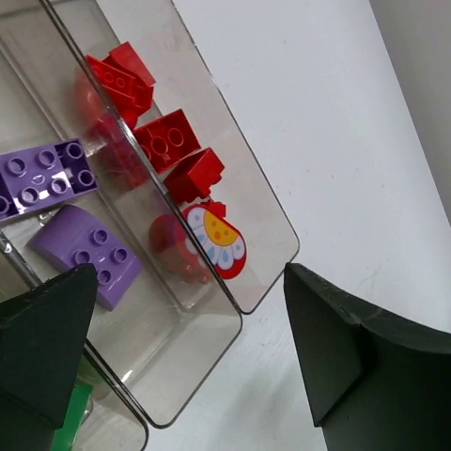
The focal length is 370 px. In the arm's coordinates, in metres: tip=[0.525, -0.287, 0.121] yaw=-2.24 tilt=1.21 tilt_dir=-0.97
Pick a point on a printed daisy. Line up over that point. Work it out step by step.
Printed daisy: pixel (217, 240)
Going straight down, the gripper lands at: (107, 283)
Offset right in the picture ≈ 0.073 m
Offset up in the picture ≈ 0.032 m
Picture right, in the arm's axes = (cos(yaw), sin(yaw)) = (cos(-2.24), sin(-2.24)) = (-0.620, -0.784)
Picture up, in the arm's axes = (-sin(yaw), cos(yaw)) = (0.784, -0.620)
Move = offset right × picture right + offset up × picture up = 0.073 × (-0.620, -0.784) + 0.032 × (0.784, -0.620) = (-0.020, -0.077) m
Target = tip + move = (0.525, -0.287) + (-0.020, -0.077) = (0.505, -0.364) m
Length of the move = √((-0.020)² + (-0.077)²) = 0.080 m
Lined up before moving (within 0.02 m)? 0.080 ≥ 0.02, so no
